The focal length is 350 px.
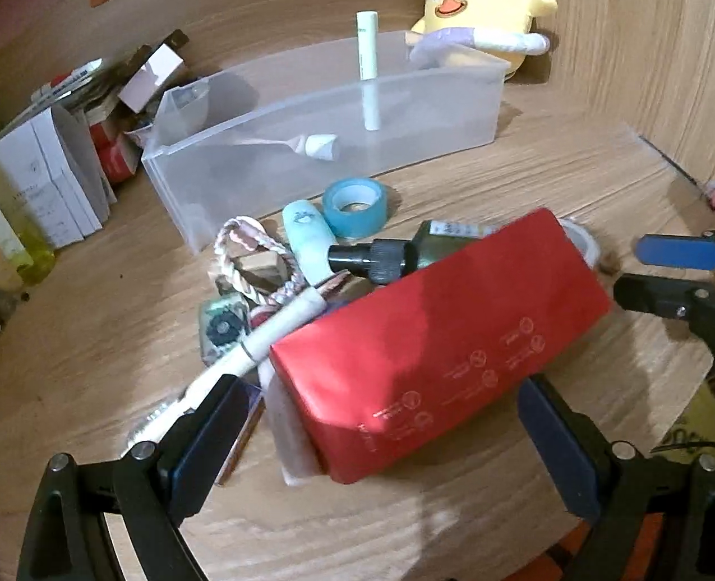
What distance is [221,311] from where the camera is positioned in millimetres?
162

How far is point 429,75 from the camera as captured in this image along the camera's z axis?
0.613 feet

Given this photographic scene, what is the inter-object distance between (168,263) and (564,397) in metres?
0.246

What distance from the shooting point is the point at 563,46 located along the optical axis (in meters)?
0.292

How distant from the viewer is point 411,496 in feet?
0.373

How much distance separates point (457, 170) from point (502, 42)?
184 mm

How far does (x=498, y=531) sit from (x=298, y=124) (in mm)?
223

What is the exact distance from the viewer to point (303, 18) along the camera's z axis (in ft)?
1.072

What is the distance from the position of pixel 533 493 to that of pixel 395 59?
1.286 ft

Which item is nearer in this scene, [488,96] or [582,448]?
[582,448]

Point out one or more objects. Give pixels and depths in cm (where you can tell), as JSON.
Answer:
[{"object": "pale green tube", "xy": [368, 72]}, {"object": "bench", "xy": [104, 324], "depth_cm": 18.7}]

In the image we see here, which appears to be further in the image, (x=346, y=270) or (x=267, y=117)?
(x=267, y=117)

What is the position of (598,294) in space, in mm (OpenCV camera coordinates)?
(98, 2, 116)

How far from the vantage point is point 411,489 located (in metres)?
0.115

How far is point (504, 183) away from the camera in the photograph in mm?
221

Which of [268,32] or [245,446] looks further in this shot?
[268,32]

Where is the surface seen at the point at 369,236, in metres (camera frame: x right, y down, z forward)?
(0.007, -0.032, 0.202)

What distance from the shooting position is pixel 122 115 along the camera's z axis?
26.7 centimetres
